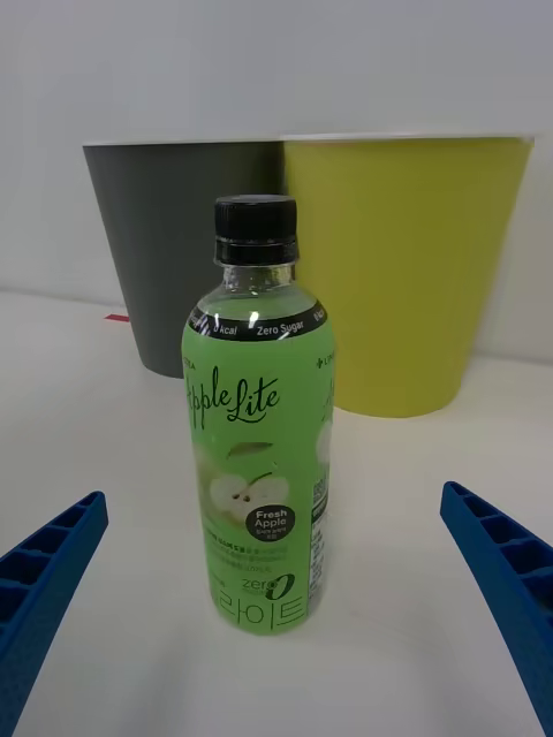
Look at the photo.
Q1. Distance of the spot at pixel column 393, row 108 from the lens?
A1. 45.3cm

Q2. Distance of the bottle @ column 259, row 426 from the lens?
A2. 17.2cm

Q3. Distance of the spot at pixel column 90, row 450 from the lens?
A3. 37.6cm

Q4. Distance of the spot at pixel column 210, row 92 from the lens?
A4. 51.5cm

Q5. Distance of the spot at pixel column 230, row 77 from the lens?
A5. 49.9cm

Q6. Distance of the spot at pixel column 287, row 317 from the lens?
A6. 16.5cm

